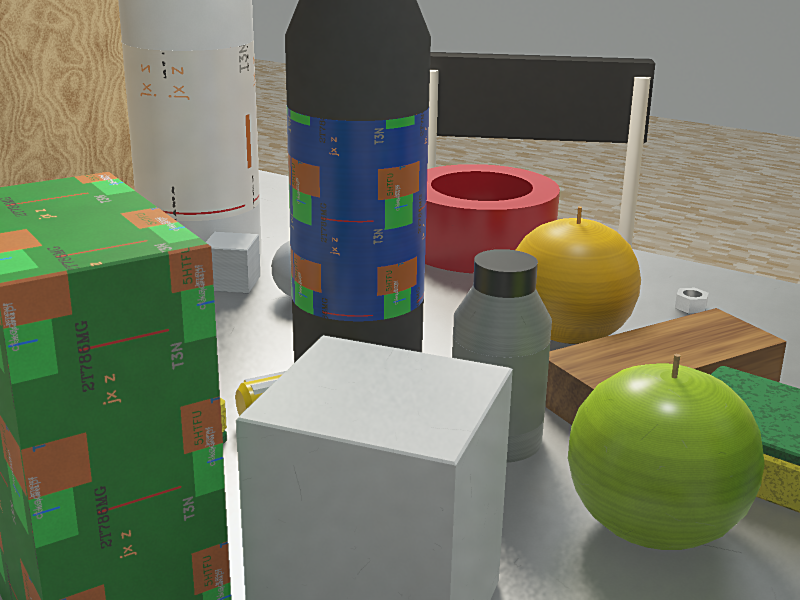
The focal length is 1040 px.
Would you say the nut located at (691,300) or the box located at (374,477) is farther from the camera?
the nut
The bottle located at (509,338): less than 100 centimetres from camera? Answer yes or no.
yes
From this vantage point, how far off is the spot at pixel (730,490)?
41.3 centimetres
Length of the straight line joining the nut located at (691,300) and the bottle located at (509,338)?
23.9 centimetres
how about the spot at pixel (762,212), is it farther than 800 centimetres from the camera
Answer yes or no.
no
